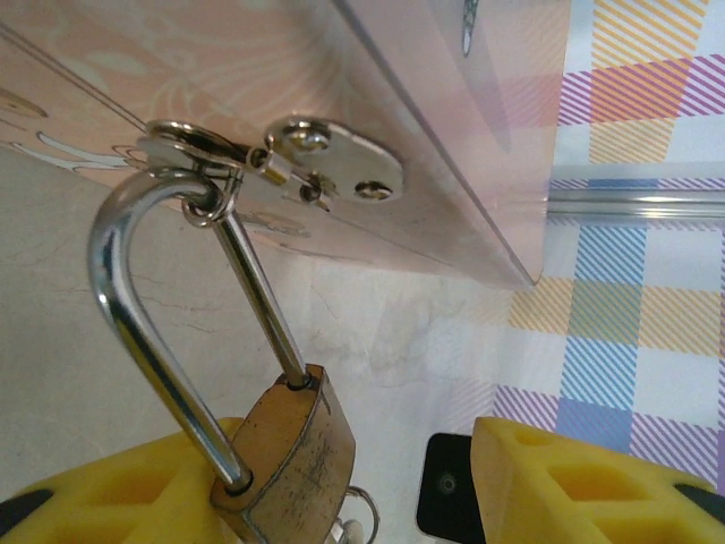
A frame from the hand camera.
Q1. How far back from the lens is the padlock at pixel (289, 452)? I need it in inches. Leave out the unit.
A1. 2.8

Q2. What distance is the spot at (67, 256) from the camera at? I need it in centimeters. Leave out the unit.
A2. 9.8

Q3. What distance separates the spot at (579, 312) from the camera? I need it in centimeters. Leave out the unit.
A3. 64.2

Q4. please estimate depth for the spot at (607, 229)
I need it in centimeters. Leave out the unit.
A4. 66.8

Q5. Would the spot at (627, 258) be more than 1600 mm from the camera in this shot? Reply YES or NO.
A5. NO

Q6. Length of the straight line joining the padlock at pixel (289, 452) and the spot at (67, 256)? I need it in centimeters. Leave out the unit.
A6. 6.8

